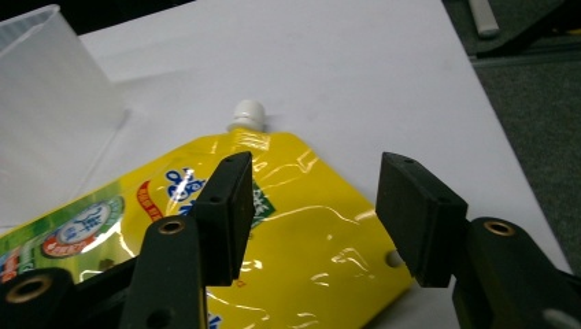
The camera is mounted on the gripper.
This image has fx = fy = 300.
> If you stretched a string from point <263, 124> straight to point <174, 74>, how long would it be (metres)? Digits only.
0.141
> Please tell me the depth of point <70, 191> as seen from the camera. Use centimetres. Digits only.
21.0
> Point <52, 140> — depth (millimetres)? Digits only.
198
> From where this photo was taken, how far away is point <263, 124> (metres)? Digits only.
0.205
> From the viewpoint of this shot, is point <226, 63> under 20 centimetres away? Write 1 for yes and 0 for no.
0
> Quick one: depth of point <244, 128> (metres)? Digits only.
0.184
